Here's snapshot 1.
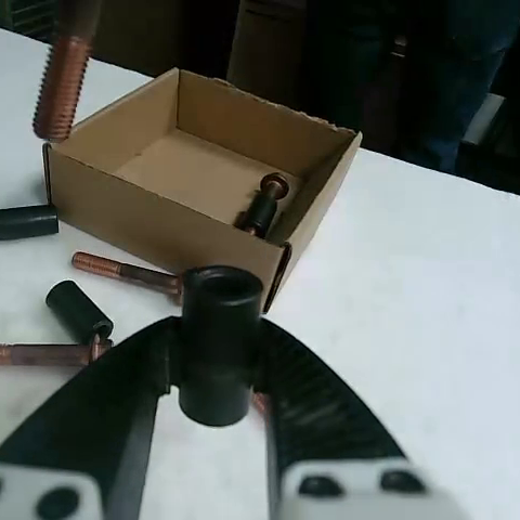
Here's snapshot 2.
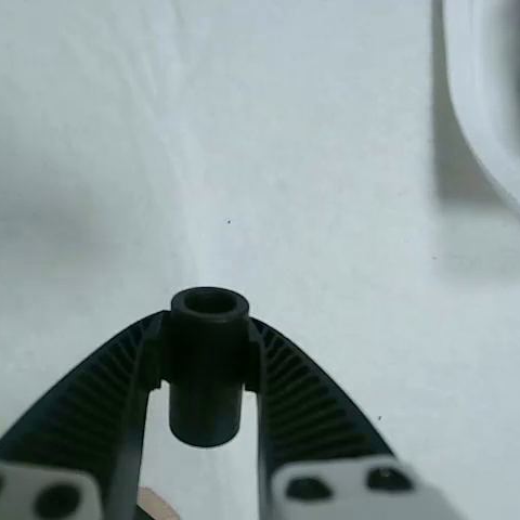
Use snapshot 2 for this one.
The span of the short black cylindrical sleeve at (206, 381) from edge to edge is 1.9 centimeters.
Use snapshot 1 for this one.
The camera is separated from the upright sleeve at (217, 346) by 12.2 centimeters.
